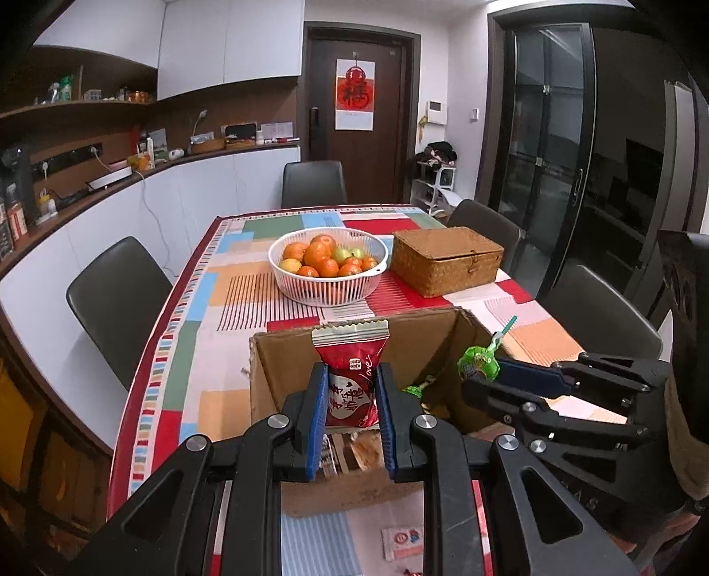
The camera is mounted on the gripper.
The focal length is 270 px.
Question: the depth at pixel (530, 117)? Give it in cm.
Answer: Approx. 113.8 centimetres.

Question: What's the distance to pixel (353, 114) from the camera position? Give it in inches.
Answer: Approx. 75.3 inches.

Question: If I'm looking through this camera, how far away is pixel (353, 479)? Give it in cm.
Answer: Approx. 14.9 centimetres.

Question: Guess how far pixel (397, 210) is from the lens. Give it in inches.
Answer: Approx. 42.5 inches.

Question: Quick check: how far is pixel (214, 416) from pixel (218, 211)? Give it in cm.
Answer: Approx. 175.1 centimetres.

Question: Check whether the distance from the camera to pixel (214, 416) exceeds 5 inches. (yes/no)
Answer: Yes.

